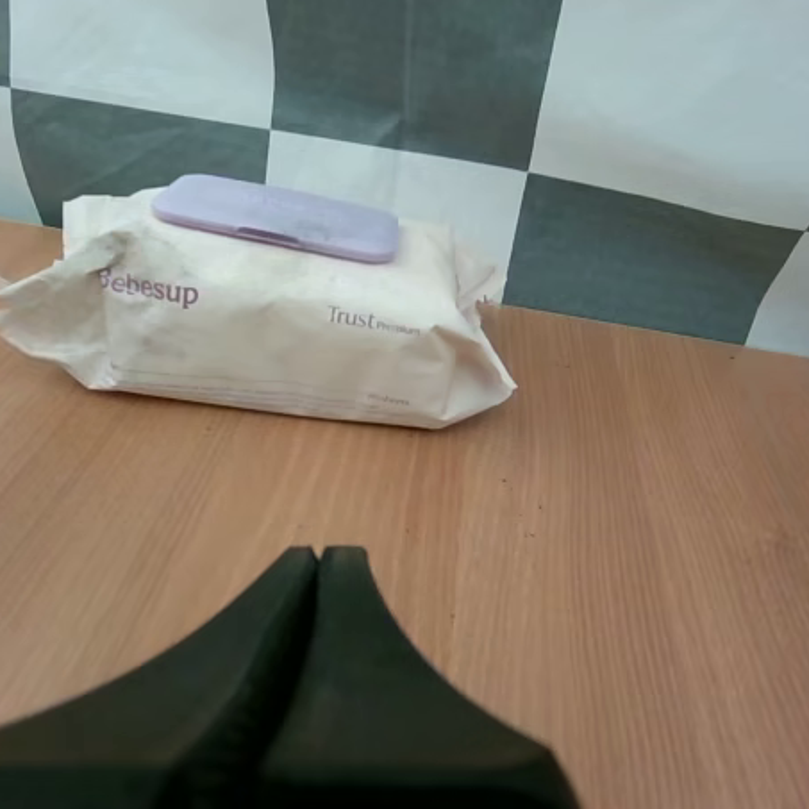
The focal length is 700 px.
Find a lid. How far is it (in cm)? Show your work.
Pixel: (275, 216)
Edges: (162, 193), (398, 241)
Apparent size = √((398 − 162)² + (241 − 193)²) = 241 px
Physical size ≈ 11.1 cm
Depth = focal length × physical size ÷ apparent size = 700 × 11.1 ÷ 241 = 32.2 cm
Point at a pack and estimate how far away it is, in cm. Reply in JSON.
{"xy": [265, 329], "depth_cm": 29.6}
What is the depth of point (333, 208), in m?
0.335
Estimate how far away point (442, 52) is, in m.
0.365
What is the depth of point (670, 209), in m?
0.392
